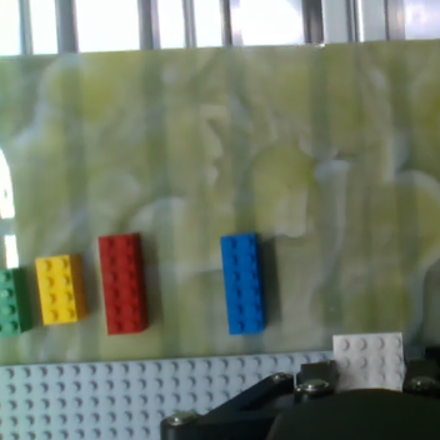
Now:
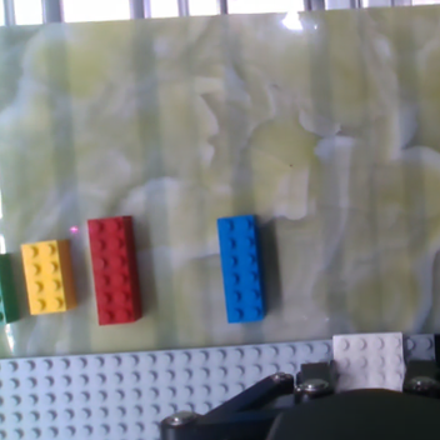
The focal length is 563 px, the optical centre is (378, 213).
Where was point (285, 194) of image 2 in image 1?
[285, 214]
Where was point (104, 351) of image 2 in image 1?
[112, 359]
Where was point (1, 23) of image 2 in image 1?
[18, 52]
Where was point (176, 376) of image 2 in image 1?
[180, 384]
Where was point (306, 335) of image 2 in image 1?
[304, 346]
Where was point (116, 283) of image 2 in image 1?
[125, 296]
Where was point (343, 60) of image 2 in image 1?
[340, 89]
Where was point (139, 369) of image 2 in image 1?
[145, 376]
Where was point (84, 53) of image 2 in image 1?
[98, 79]
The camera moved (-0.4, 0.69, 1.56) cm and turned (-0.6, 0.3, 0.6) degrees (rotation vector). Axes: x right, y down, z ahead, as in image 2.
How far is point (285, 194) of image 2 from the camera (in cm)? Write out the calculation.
Match in image 1: (285, 214)
Lens distortion: small
Corrected for the turn = (285, 214) rotated by (0.6, -0.3, -0.6) degrees = (282, 209)
Parallax in y = 209 - 194 = 15 px
Pixels from centre = 209 - 213 = -4 px
Depth = (focal length * move down - pixels from centre * move ahead) / parallax = (563 * 0.69 - (-4) * 1.56) / 15 = (388.47 - (-6.24)) / 15 = 394.71 / 15 = 26.3 cm
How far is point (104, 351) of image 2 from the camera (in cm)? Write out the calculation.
Match in image 1: (112, 359)
Lens distortion: small
Corrected for the turn = (112, 359) rotated by (0.6, -0.3, -0.6) degrees = (111, 356)
Parallax in x = 111 - 104 = 7 px, too small to triangulate
Estimated depth ≈ 26.3 cm
